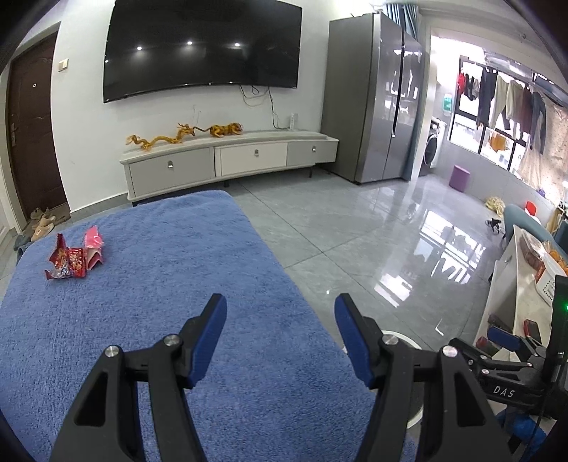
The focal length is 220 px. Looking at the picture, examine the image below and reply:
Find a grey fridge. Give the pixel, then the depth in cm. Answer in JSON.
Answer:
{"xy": [373, 107], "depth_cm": 148.5}

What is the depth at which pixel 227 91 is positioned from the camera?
1.400 metres

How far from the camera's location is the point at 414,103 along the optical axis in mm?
1731

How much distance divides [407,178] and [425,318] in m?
2.144

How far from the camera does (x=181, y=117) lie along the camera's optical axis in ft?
4.350

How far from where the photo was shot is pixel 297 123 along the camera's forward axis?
6.290 feet

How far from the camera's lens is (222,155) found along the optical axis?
1.426m

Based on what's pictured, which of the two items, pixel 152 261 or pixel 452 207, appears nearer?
pixel 152 261

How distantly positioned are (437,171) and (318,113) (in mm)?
2644

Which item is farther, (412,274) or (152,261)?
(412,274)

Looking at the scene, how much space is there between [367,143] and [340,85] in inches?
25.62

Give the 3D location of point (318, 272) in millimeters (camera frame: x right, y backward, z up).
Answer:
(172, -981, -148)

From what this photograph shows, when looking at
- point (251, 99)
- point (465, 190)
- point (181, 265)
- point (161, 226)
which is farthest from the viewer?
point (465, 190)

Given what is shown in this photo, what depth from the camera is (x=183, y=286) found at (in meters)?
0.258

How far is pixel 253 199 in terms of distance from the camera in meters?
1.544

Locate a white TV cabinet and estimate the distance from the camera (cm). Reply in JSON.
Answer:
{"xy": [227, 160], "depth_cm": 147.1}

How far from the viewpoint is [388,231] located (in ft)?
4.345

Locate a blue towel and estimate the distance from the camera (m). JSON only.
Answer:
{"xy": [170, 284], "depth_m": 0.258}

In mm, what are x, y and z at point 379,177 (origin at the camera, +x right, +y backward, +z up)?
(1022, -2039, 647)

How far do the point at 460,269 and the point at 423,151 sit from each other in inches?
75.96
